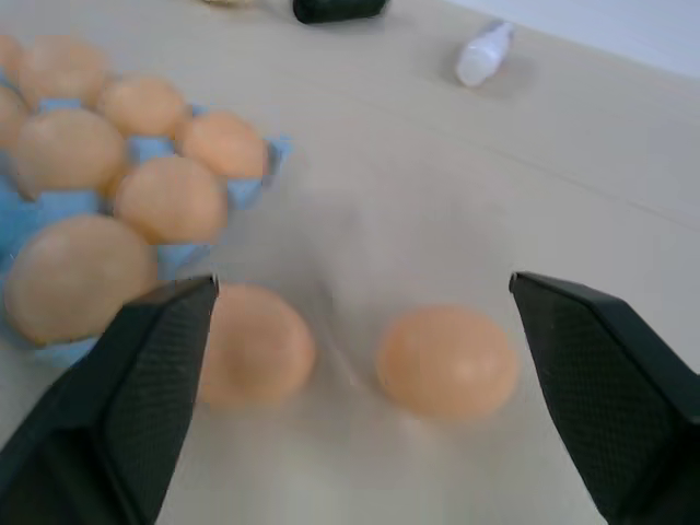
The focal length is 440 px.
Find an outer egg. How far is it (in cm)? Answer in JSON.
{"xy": [260, 352], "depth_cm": 14.4}
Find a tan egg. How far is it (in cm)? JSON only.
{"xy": [85, 265], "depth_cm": 14.0}
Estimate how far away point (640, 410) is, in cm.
6.1
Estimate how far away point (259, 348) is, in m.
0.144
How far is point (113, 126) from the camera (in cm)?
18.4
